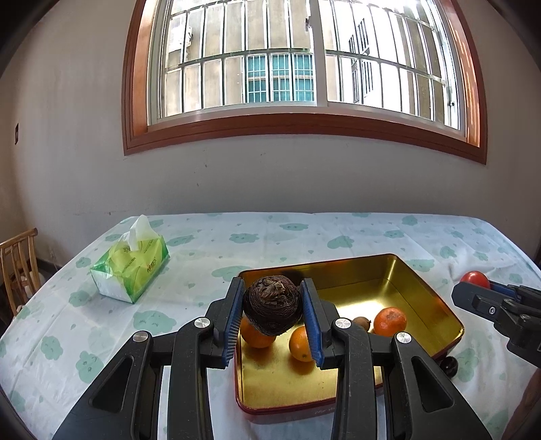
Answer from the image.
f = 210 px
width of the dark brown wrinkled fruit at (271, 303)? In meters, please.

0.032 meters

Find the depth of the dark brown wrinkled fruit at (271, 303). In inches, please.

4.1 inches

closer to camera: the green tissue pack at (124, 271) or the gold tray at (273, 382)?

The gold tray

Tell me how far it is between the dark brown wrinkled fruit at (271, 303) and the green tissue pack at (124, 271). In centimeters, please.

26.6 centimeters

